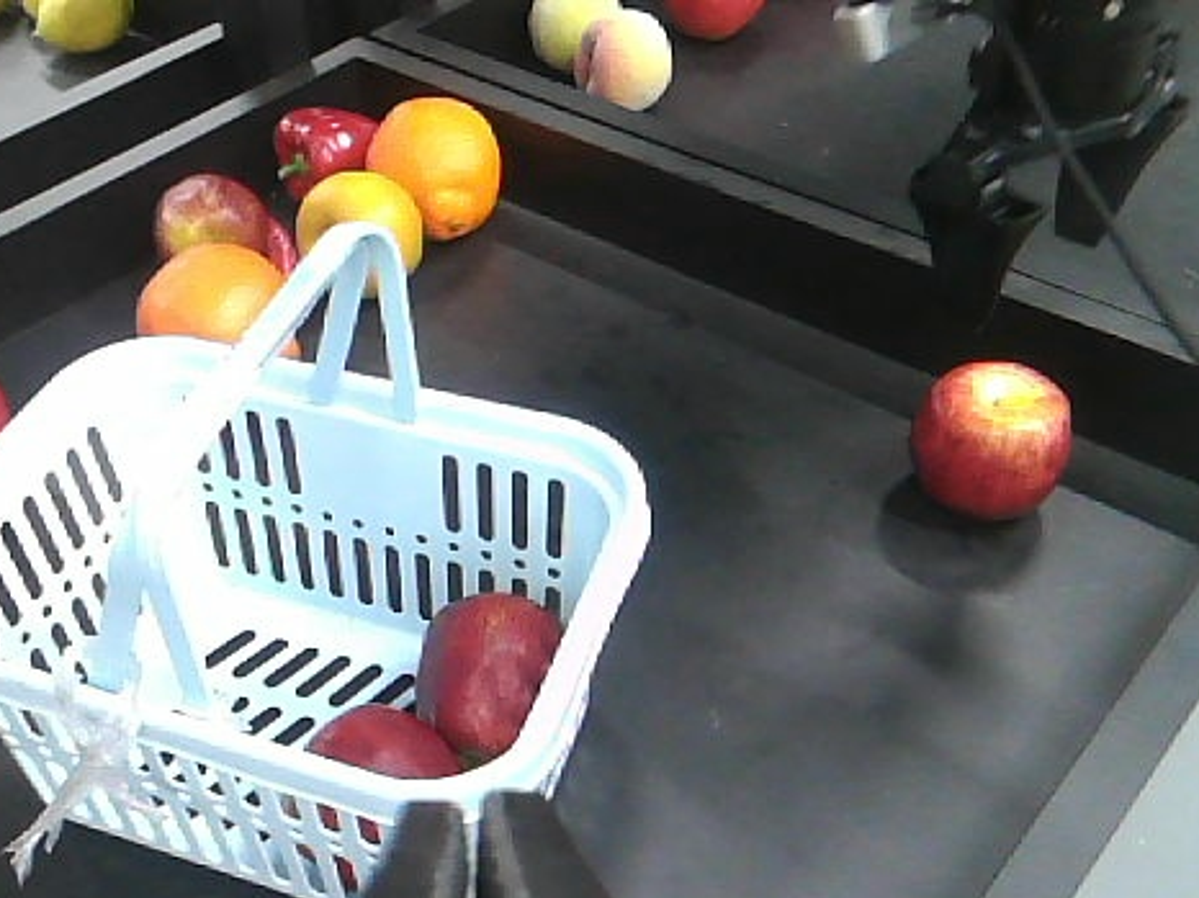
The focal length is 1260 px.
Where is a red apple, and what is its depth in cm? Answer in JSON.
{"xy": [994, 423], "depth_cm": 63.8}
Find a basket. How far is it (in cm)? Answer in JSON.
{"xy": [199, 554], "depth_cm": 65.4}
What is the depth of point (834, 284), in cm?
79.0
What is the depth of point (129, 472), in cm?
60.3
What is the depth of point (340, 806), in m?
0.419
